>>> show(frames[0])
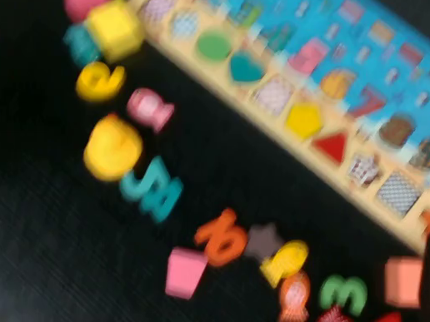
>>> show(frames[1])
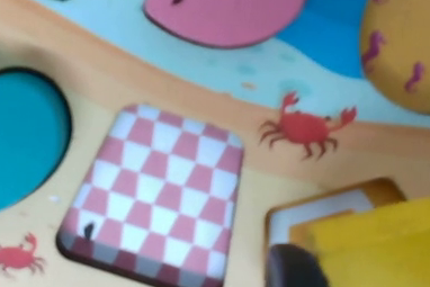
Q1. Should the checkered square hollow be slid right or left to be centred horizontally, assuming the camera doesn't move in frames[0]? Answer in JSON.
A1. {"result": "left"}

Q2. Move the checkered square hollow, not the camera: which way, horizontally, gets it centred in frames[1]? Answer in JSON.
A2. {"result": "right"}

